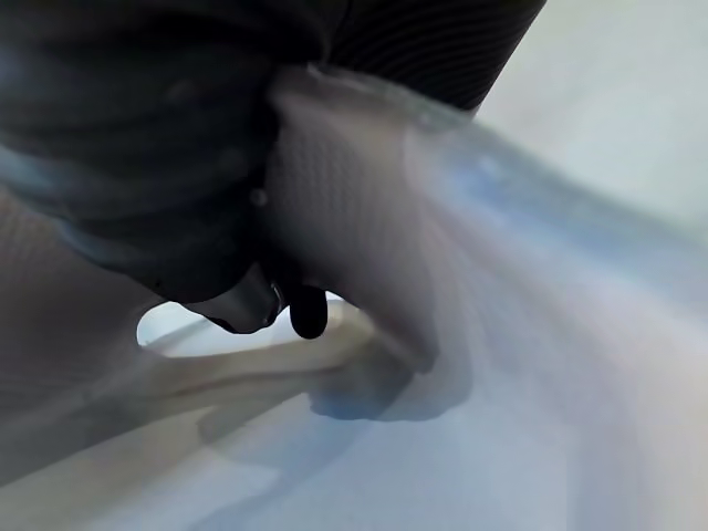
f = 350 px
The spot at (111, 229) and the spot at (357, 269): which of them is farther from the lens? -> the spot at (357, 269)
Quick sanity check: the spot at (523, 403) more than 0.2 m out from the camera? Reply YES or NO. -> NO
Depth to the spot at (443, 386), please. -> 0.102 m
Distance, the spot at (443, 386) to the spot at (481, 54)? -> 0.082 m
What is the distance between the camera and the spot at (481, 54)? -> 0.069 m
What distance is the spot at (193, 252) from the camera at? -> 0.072 m
